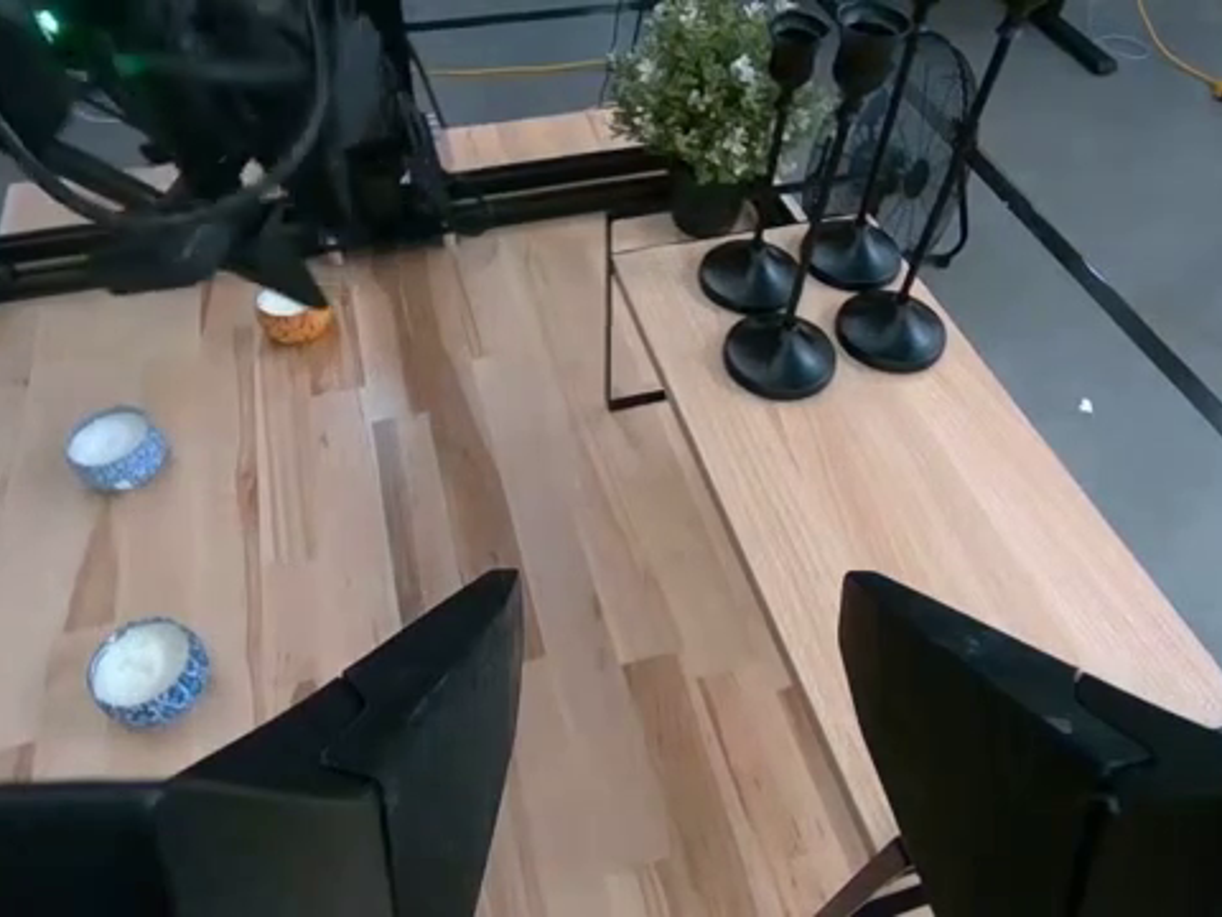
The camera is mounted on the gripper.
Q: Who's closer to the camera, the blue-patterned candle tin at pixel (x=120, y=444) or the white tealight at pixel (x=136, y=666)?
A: the white tealight
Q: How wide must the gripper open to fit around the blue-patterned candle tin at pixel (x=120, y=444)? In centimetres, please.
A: 6.0 cm
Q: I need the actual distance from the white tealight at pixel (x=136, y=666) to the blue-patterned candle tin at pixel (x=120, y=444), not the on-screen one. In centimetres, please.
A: 18.3 cm
